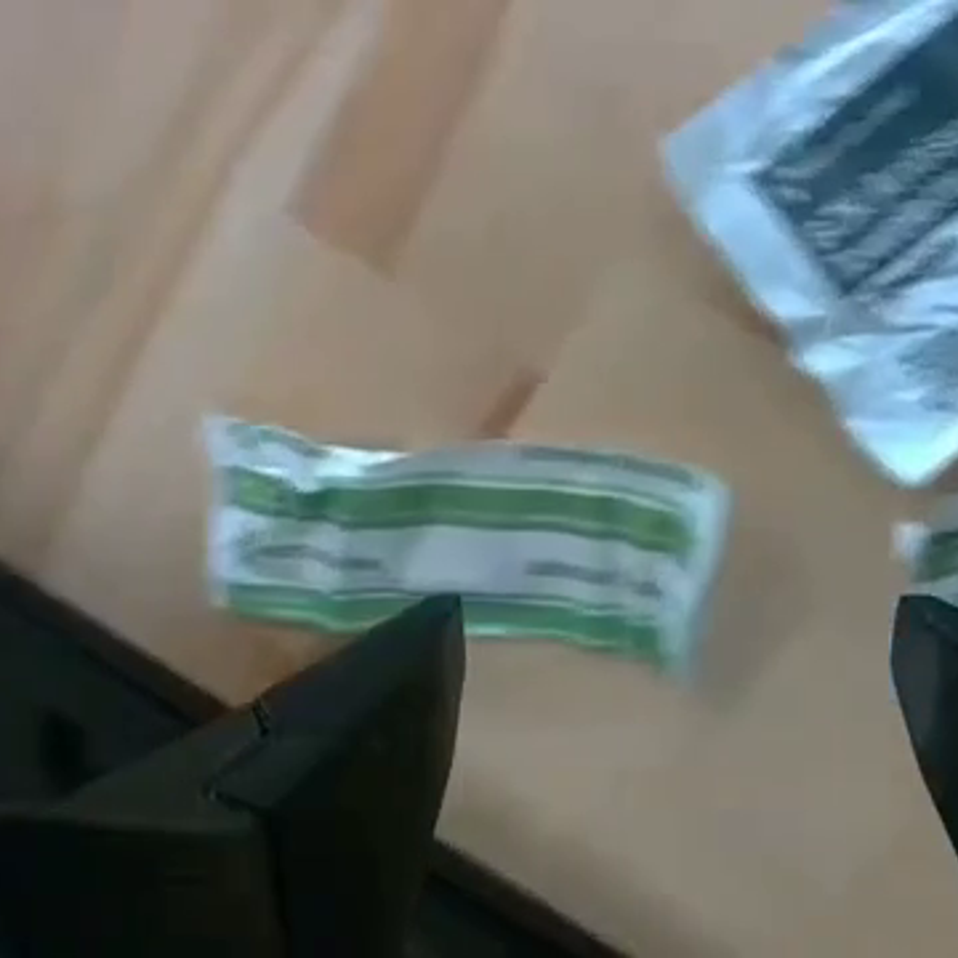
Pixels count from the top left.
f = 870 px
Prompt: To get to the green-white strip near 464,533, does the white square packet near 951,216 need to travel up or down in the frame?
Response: down

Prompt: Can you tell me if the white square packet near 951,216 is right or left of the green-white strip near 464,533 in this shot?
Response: right

